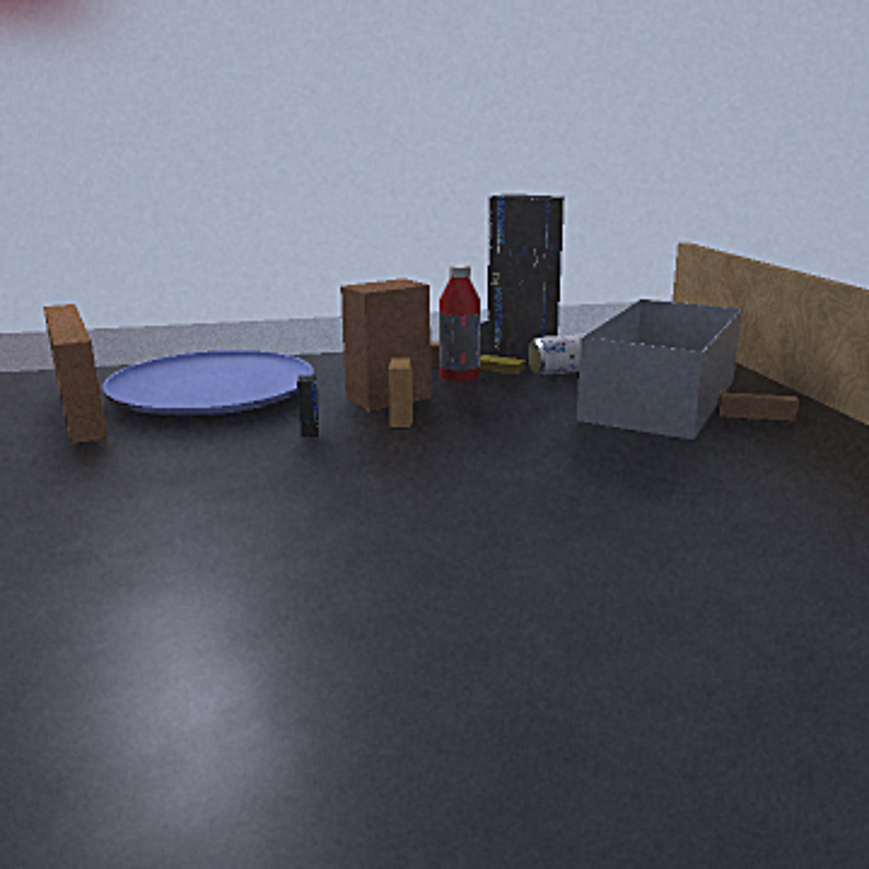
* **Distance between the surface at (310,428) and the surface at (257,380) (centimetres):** 23.7
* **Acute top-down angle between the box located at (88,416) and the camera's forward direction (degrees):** 26
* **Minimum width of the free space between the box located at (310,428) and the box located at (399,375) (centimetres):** 8.2
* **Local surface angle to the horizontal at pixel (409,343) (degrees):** 90
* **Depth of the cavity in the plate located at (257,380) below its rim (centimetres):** 2.1
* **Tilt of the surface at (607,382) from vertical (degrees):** 0
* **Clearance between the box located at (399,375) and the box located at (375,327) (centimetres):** 3.0
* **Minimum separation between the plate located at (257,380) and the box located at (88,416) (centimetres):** 1.0
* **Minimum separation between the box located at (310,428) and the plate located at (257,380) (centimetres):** 6.4
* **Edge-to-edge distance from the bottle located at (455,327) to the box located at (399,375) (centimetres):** 15.6
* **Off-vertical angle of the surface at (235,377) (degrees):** 87
